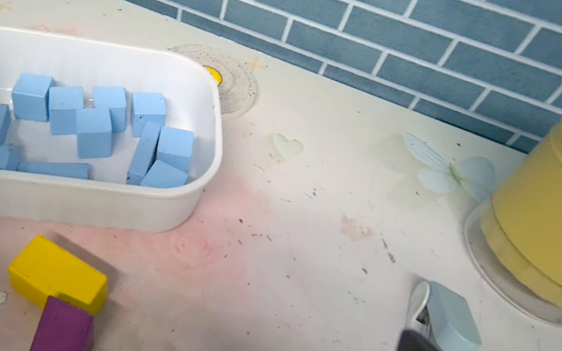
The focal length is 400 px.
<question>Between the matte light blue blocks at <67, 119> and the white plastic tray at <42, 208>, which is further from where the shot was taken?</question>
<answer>matte light blue blocks</answer>
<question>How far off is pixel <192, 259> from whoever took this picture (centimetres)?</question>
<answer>31.9</answer>
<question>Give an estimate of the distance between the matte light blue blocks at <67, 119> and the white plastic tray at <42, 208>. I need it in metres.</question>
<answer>0.097</answer>
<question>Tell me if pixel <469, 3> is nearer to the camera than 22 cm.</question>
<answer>Nope.</answer>
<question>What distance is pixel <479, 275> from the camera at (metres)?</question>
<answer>0.423</answer>
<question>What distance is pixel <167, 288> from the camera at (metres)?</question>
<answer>0.297</answer>
